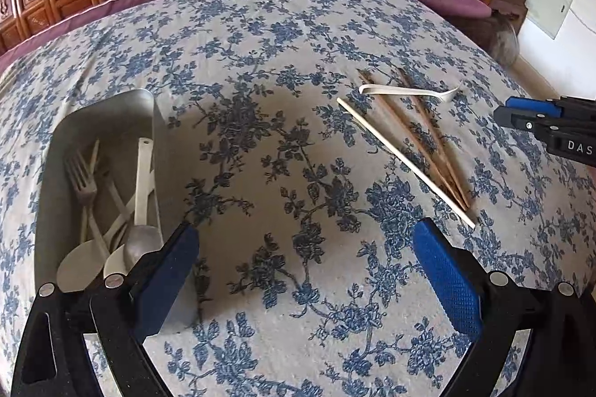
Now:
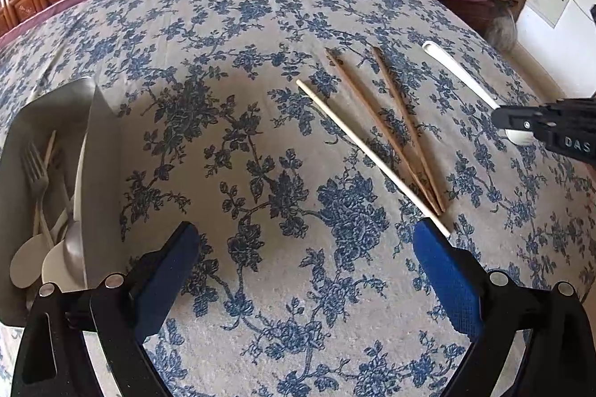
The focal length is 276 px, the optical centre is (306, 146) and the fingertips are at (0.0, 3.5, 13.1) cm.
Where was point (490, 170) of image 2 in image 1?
[503, 173]
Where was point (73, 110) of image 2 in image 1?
[122, 121]
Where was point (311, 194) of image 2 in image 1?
[361, 196]
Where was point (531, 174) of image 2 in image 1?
[538, 176]
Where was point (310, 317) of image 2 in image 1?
[368, 299]
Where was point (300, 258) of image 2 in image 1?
[356, 249]
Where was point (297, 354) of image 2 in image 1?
[359, 333]
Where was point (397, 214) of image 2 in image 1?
[432, 210]
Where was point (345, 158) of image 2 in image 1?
[385, 165]
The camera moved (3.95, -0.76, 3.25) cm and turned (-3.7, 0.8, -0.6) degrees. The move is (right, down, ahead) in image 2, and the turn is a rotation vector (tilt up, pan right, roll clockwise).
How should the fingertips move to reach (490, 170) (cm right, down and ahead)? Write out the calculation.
Same point in image 1: (503, 173)
Lens distortion: too large to triangulate
Depth by eye ≈ 22.5 cm
Right of the camera ≈ 17.9 cm
Down from the camera ≈ 2.4 cm
Offset = (right, down, depth) - fingertips = (17.9, 2.4, 22.5) - (0.0, 3.5, 13.1) = (17.9, -1.1, 9.4) cm
Between the fingers? no
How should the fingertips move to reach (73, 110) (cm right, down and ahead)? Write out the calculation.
Same point in image 1: (122, 121)
Lens distortion: too large to triangulate
Depth by eye ≈ 20.0 cm
Right of the camera ≈ -23.3 cm
Down from the camera ≈ -3.6 cm
Offset = (right, down, depth) - fingertips = (-23.3, -3.6, 20.0) - (0.0, 3.5, 13.1) = (-23.3, -7.1, 6.9) cm
Between the fingers? no
